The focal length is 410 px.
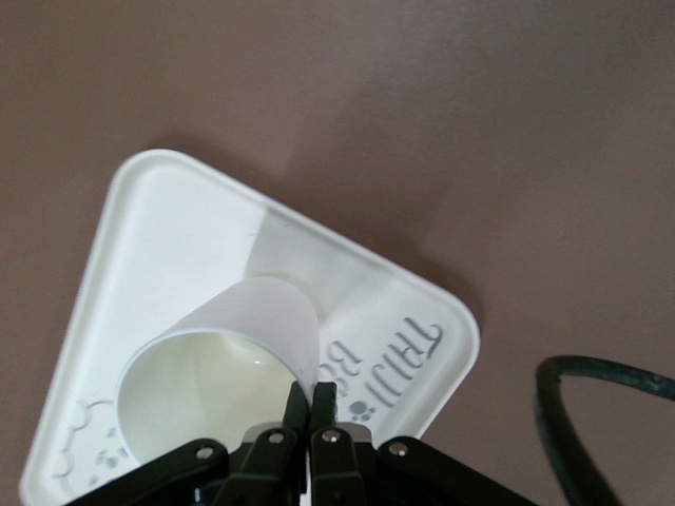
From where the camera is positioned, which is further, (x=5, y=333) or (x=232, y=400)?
(x=5, y=333)

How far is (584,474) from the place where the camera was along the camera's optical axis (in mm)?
219

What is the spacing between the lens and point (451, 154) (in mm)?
205

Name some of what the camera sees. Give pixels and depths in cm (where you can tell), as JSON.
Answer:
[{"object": "cup", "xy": [212, 364], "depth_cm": 20.4}, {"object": "tray", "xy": [170, 233], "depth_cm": 23.5}, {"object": "black cable", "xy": [603, 368]}]

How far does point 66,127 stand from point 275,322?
0.580 feet

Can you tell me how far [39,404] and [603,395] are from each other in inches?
14.73

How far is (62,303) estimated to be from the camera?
264mm

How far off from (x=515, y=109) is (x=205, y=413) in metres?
0.203

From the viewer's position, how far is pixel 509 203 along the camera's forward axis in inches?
8.18

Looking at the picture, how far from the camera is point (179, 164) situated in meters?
0.220

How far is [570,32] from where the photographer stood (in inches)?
7.22

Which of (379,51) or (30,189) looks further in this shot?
(30,189)

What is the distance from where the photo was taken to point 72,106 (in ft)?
0.742

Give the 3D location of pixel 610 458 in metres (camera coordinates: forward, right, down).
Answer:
(0.240, 0.161, 0.121)

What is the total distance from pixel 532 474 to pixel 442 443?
2.30 inches

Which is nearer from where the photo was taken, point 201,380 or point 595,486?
point 201,380

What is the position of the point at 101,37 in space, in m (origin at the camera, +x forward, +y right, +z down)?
(0.213, -0.126, -0.115)

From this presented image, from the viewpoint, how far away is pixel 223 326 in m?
0.141
